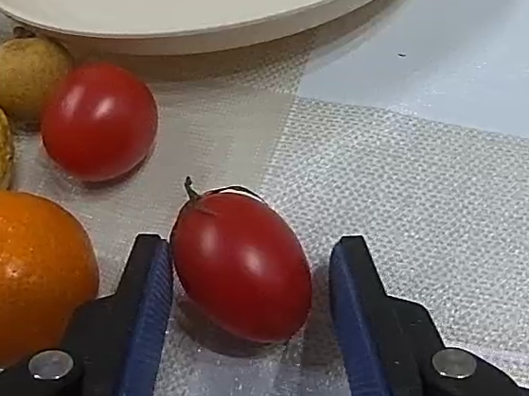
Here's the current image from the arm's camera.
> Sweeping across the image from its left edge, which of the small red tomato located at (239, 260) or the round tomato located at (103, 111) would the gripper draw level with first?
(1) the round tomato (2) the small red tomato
1
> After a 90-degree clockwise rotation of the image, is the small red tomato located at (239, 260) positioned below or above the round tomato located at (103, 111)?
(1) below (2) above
1
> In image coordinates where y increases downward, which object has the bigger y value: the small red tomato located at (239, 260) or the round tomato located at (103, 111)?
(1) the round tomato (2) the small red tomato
2
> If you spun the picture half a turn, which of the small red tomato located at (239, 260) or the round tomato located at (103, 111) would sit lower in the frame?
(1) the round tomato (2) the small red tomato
1
